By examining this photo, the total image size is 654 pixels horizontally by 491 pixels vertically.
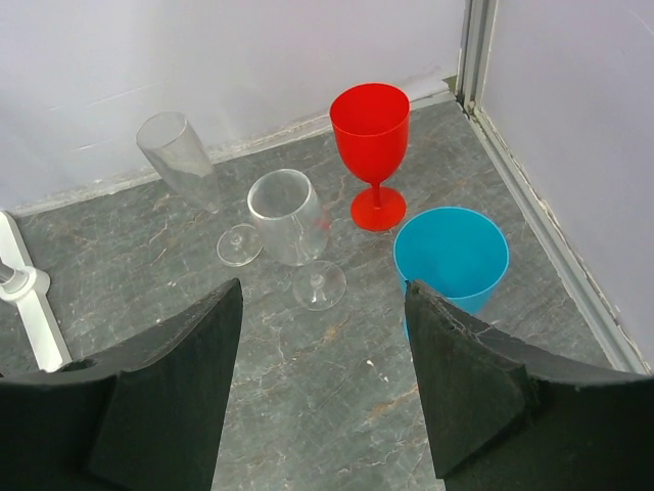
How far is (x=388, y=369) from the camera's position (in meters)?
0.427

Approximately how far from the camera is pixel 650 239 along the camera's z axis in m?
0.369

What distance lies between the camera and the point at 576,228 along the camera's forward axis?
475 mm

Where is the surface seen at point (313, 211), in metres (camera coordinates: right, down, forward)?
(-0.012, -0.031, 0.351)

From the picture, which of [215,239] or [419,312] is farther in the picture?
[215,239]

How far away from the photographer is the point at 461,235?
342mm

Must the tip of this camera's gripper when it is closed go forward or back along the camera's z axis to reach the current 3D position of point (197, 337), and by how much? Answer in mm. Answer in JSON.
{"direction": "back", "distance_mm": 51}

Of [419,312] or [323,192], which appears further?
[323,192]

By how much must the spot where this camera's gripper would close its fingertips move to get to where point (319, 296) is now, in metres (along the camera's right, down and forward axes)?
(-0.007, 0.043, 0.340)

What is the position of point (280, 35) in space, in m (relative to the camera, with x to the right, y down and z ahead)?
(-0.061, -0.281, 0.527)

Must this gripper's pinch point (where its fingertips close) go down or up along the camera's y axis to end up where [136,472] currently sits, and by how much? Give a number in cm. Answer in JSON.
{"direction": "down", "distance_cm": 2.4}

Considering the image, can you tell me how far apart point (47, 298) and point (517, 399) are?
0.665 meters

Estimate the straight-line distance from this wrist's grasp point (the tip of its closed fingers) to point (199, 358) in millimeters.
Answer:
59

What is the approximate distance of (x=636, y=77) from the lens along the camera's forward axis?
0.340 metres

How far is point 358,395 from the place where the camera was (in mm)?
418

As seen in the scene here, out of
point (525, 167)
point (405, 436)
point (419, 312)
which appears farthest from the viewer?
point (525, 167)

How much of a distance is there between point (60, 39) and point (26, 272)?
317 mm

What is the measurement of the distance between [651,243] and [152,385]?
447 mm

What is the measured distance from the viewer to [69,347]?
20.27 inches

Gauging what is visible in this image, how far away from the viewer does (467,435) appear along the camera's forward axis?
84mm

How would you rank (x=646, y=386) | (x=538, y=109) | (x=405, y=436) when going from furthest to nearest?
1. (x=538, y=109)
2. (x=405, y=436)
3. (x=646, y=386)

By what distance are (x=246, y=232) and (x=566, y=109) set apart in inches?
16.60

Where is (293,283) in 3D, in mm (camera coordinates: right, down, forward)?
(-42, 47, 505)

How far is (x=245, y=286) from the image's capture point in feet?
1.694

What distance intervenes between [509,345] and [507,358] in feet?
0.037

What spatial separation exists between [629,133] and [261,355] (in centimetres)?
43.3

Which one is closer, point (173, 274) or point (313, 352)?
point (313, 352)
